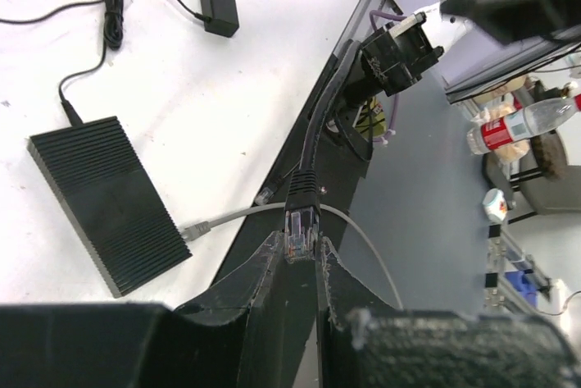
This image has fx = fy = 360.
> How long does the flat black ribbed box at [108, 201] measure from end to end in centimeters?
That's around 13.8 cm.
